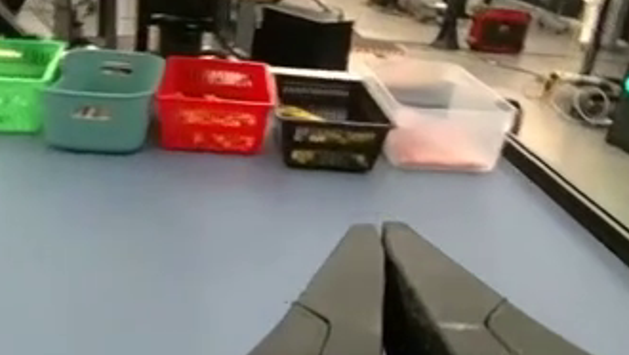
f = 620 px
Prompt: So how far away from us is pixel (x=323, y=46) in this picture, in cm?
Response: approximately 291.4 centimetres

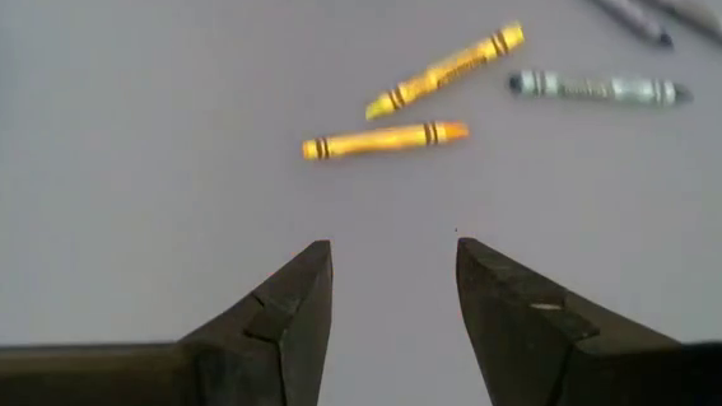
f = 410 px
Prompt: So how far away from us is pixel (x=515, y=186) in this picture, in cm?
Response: approximately 23.4 centimetres

